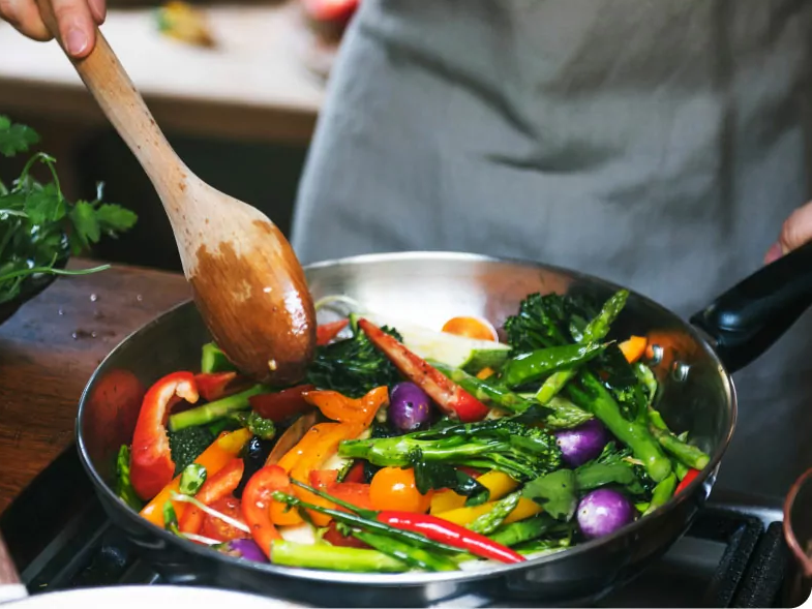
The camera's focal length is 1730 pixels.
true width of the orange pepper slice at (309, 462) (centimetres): 1.5
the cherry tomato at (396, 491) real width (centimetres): 2.5
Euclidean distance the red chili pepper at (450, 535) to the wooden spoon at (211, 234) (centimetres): 17.9
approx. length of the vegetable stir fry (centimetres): 24.2
